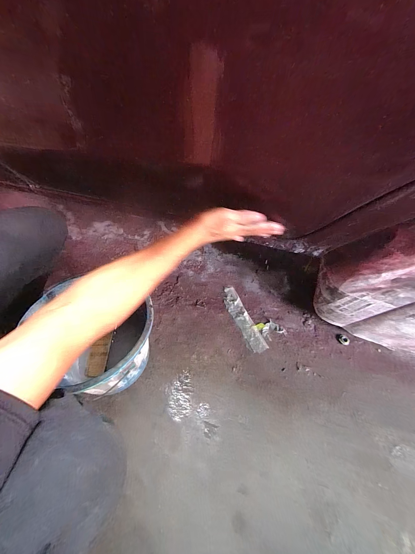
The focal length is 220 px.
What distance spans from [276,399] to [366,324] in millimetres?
332

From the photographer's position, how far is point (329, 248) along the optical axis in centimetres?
47.1

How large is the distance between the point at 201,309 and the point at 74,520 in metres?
0.592

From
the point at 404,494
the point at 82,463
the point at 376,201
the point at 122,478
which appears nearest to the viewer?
the point at 82,463

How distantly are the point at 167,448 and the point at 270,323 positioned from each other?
44.9cm

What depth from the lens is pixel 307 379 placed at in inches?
24.48

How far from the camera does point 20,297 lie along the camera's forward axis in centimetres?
44.8

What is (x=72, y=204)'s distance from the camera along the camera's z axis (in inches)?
39.43

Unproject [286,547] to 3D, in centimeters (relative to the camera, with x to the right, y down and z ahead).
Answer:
(15.4, 52.6, 42.1)

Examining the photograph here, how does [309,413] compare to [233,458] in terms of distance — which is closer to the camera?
[233,458]

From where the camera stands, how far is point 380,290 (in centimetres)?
49.4

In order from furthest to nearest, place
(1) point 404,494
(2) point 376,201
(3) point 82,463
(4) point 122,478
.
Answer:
(1) point 404,494 → (2) point 376,201 → (4) point 122,478 → (3) point 82,463

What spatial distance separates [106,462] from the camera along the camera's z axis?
20.2 cm

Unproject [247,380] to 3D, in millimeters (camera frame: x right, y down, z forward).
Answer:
(114, 296, 616)

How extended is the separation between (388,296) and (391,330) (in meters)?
0.155

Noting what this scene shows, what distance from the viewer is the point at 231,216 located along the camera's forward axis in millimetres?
395

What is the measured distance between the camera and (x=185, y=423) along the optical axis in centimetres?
54.2

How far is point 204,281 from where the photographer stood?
82.6 cm

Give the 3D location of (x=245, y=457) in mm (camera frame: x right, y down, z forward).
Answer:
(90, 423, 508)

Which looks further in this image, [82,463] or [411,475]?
[411,475]

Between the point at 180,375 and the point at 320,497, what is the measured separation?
1.329ft

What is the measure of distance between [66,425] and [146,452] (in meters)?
0.408

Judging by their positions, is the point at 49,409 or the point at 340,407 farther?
the point at 340,407
